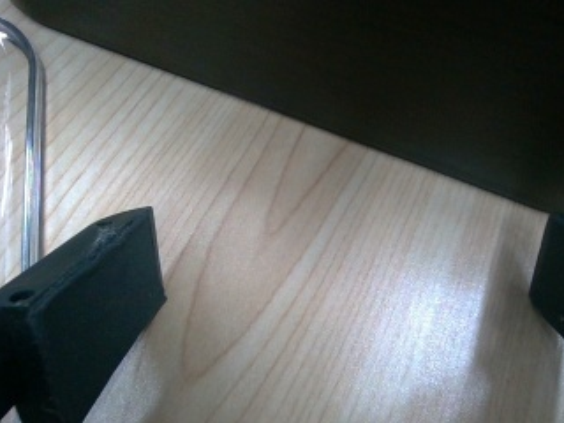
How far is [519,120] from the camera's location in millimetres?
78

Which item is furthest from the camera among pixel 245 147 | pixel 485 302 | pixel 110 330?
pixel 245 147

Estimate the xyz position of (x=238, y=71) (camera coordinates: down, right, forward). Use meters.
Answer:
(-0.040, -0.012, 0.109)

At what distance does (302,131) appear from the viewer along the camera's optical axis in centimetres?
11.5

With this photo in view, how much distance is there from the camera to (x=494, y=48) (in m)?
0.068

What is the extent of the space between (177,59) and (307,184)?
2.19 inches

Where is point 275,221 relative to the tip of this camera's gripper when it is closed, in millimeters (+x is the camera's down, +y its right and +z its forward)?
(-5, -20, -9)

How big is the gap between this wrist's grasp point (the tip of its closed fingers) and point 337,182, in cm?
1.7

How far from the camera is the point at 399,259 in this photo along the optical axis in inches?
3.80

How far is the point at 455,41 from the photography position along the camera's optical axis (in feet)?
0.231

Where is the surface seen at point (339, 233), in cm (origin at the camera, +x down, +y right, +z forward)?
(0.6, 1.5, 10.0)

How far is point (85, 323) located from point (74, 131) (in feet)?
0.249

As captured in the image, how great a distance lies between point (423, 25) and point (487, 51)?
13mm

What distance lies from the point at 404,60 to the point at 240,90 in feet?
0.176

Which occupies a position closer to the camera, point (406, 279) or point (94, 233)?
point (94, 233)

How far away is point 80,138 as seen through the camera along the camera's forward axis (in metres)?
0.119

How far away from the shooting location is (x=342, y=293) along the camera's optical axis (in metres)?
0.094

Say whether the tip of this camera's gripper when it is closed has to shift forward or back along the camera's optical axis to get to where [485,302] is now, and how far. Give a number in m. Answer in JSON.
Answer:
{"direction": "back", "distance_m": 0.022}

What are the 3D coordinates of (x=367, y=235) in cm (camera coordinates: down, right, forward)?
(0.6, 2.3, 10.0)

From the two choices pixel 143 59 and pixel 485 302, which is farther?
pixel 143 59

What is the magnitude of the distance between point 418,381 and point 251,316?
41 millimetres

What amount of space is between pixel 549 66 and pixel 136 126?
107 mm

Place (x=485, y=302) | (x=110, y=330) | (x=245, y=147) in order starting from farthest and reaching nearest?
(x=245, y=147) → (x=485, y=302) → (x=110, y=330)

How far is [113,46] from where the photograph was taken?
129mm

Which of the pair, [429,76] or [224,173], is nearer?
[429,76]

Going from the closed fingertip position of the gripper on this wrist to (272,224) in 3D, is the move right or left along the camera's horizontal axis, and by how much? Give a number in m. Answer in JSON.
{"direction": "left", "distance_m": 0.020}

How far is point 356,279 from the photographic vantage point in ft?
0.312
